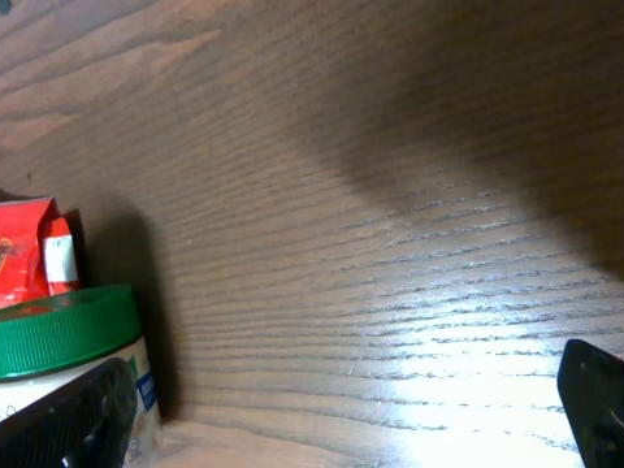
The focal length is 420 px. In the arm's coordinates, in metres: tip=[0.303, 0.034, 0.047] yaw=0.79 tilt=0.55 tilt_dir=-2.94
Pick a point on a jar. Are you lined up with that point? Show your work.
Jar: at (43, 339)
Where the gripper would land: (414, 311)
Error right in the image ≈ -0.136 m
Error up in the image ≈ -0.018 m
Image right, in the arm's axes = (cos(yaw), sin(yaw)) = (cos(0.79), sin(0.79)) = (0.704, 0.710)
Image up, in the arm's axes = (-sin(yaw), cos(yaw)) = (-0.710, 0.704)
Move = error right × image right + error up × image up = -0.136 × (0.704, 0.710) + (-0.018) × (-0.710, 0.704) = (-0.083, -0.109) m
Goal = tip + move = (0.303, 0.034) + (-0.083, -0.109) = (0.220, -0.075) m
Distance to move = √((-0.083)² + (-0.109)²) = 0.137 m
Lined up (within 0.02 m)? 0.137 ≥ 0.02, so no
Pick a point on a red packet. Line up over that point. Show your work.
Red packet: at (3, 265)
Where the gripper would land: (414, 311)
Error right in the image ≈ -0.225 m
Error up in the image ≈ -0.002 m
Image right, in the arm's axes = (cos(yaw), sin(yaw)) = (cos(0.79), sin(0.79)) = (0.704, 0.710)
Image up, in the arm's axes = (-sin(yaw), cos(yaw)) = (-0.710, 0.704)
Move = error right × image right + error up × image up = -0.225 × (0.704, 0.710) + (-0.002) × (-0.710, 0.704) = (-0.157, -0.161) m
Goal = tip + move = (0.303, 0.034) + (-0.157, -0.161) = (0.146, -0.127) m
Distance to move = √((-0.157)² + (-0.161)²) = 0.225 m
Lined up before moving (within 0.02 m)? 0.225 ≥ 0.02, so no
